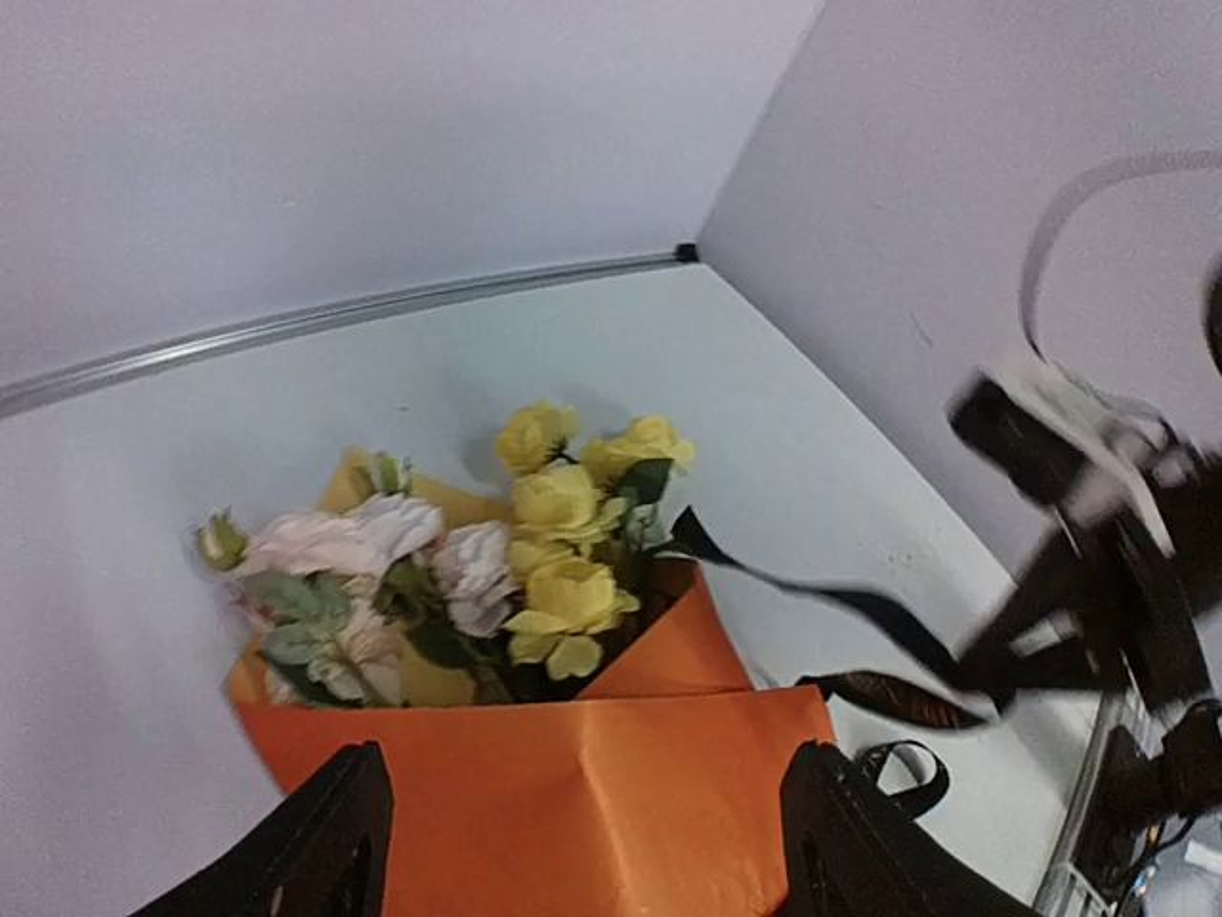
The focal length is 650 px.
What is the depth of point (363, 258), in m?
0.509
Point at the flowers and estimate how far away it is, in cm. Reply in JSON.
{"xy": [497, 574], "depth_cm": 33.9}
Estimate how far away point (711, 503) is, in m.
0.503
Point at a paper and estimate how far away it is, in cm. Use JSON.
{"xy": [573, 803], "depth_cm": 23.3}
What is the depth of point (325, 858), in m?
0.068
